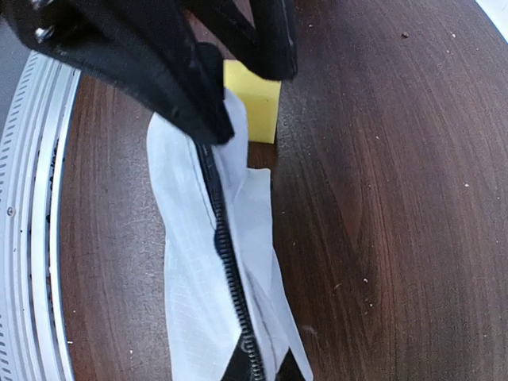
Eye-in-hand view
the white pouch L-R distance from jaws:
3.1 centimeters to the left
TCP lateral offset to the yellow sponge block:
0.2 centimeters to the left
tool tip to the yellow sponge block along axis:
12.1 centimeters
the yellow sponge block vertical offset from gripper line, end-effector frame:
7.6 centimeters up
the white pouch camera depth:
12.9 centimeters
